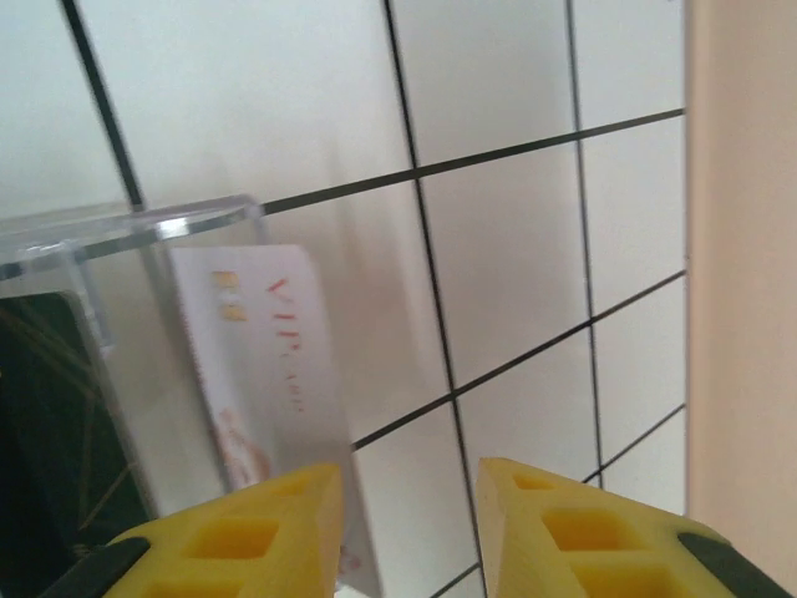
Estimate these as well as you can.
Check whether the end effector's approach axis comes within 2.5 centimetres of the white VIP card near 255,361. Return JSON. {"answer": false}
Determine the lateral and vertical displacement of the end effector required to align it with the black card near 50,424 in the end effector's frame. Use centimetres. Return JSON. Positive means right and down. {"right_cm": -8, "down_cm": 0}
